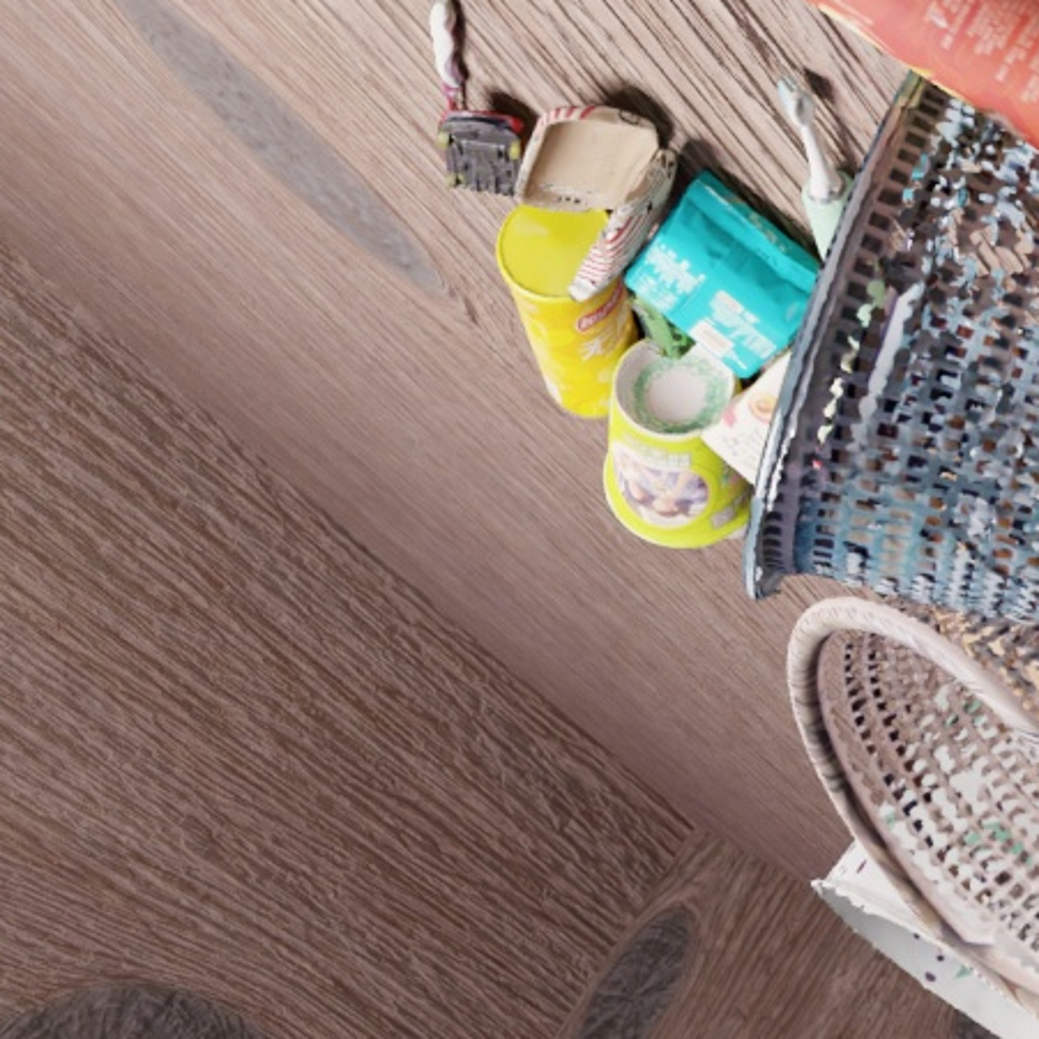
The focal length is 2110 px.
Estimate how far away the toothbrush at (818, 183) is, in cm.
101.1
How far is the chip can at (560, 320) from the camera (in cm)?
132.6
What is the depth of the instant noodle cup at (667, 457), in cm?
136.3
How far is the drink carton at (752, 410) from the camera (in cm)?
116.6
